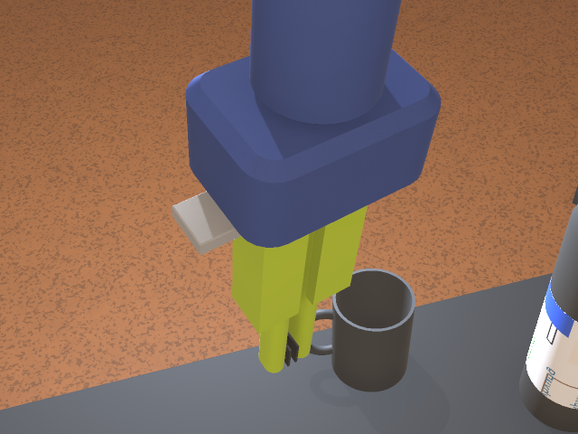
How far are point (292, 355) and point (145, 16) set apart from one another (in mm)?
2421

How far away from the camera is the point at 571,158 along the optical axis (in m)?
2.02

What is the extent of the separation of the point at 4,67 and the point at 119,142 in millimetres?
581

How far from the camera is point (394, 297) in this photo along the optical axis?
2.604 ft

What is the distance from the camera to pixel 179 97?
7.433ft

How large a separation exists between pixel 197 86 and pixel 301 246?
0.254ft

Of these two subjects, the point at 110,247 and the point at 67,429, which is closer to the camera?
the point at 67,429

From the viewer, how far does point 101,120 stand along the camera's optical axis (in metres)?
2.19

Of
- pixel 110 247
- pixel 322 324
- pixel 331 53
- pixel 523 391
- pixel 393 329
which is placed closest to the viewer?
pixel 331 53

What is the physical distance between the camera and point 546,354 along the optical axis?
70.8 centimetres

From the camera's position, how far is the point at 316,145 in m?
0.23

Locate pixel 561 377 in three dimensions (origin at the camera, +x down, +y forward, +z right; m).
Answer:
(0.147, 0.706, 0.249)

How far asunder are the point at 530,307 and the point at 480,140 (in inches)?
50.22

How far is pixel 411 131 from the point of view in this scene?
0.797 ft

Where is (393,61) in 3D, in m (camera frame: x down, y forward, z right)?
(-0.051, 0.253, 0.034)

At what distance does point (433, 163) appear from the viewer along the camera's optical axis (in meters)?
2.02

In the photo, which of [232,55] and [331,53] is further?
[232,55]
